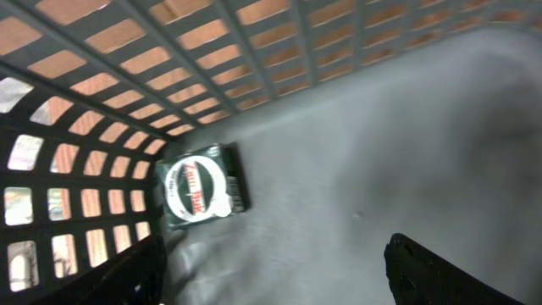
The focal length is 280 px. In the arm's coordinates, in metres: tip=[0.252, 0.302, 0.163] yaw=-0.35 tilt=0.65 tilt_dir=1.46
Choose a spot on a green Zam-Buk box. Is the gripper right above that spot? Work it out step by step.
Green Zam-Buk box: at (196, 174)
Where the gripper would land: (301, 222)
Offset right in the image ≈ -0.088 m
Offset up in the image ≈ 0.039 m
Image right, in the arm's axes = (cos(yaw), sin(yaw)) = (cos(-0.35), sin(-0.35)) = (0.939, -0.343)
Image up, in the arm's axes = (-sin(yaw), cos(yaw)) = (0.343, 0.939)
Move = offset right · image right + offset up · image up = -0.088 · (0.939, -0.343) + 0.039 · (0.343, 0.939) = (-0.069, 0.067) m
Target = tip + move = (0.252, 0.302) + (-0.069, 0.067) = (0.183, 0.369) m
Distance to move = √((-0.069)² + 0.067²) = 0.096 m
Lined up (within 0.02 m)? 0.096 ≥ 0.02, so no
